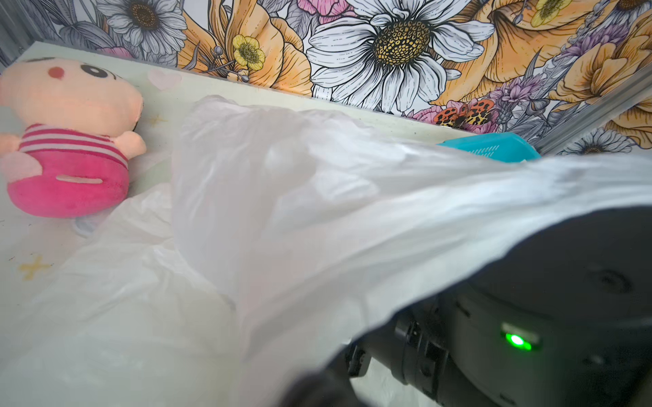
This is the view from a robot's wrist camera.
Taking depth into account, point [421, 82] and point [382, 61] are 0.110 m apart.
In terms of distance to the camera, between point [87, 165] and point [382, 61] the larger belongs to point [382, 61].
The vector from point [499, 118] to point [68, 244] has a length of 0.866 m.
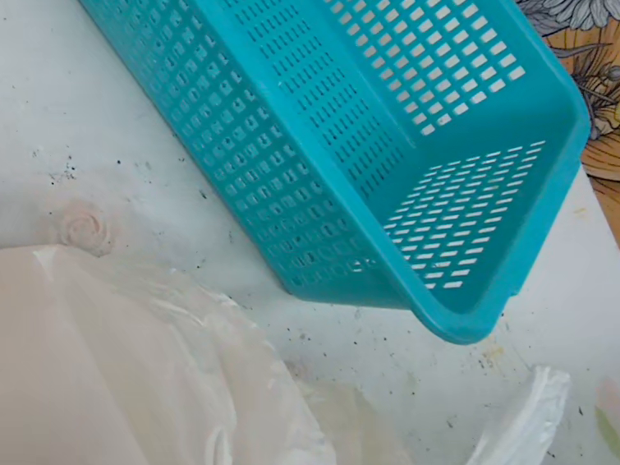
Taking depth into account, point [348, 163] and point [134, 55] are 0.194 m apart.
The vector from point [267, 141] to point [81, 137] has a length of 0.108 m.
